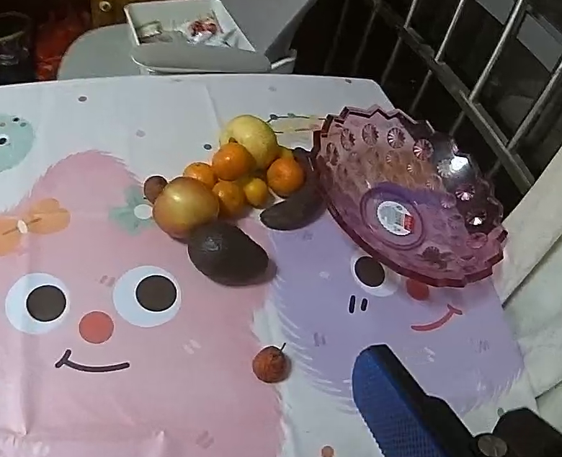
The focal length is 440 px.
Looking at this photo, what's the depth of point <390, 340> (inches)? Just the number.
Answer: 18.7
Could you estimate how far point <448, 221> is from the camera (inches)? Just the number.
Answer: 23.0
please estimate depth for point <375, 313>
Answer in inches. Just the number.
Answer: 19.3
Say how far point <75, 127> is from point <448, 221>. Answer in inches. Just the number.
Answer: 20.6
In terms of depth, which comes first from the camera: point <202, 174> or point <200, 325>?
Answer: point <200, 325>
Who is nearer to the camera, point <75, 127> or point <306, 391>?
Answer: point <306, 391>
